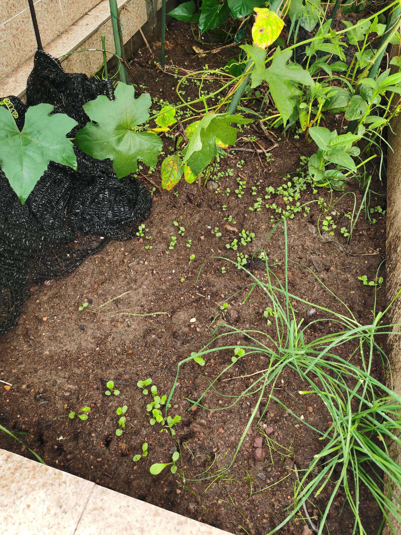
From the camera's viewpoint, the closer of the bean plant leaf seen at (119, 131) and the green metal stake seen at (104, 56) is the bean plant leaf.
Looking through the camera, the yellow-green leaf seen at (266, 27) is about 34.2 in away.
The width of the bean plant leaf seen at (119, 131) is 6.3 in.
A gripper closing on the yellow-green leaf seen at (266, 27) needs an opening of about 2.2 in.
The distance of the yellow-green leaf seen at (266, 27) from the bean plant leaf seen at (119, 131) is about 13.6 in.
